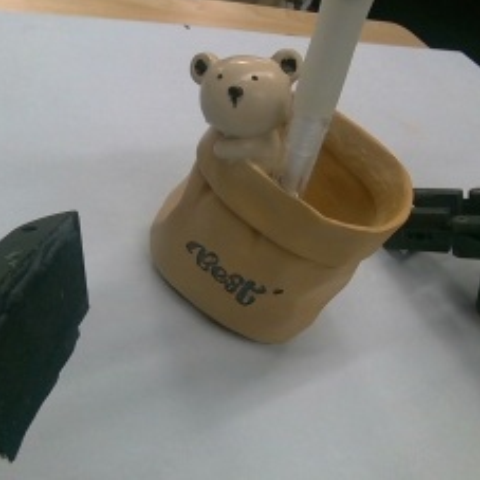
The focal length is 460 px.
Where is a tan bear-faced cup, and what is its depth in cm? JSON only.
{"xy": [261, 250], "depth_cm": 15.6}
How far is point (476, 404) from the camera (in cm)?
21.3
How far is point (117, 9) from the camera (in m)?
0.393
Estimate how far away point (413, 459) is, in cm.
18.3
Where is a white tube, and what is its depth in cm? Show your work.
Pixel: (333, 24)
Opposite edges: (302, 71), (340, 84)
Span in the image = sqrt((340 - 302)^2 + (84 - 71)^2) = 40 px
Real span: about 1.0 cm
Depth = focal length * real span / span in the image = 460 * 1.0 / 40 = 11.5 cm
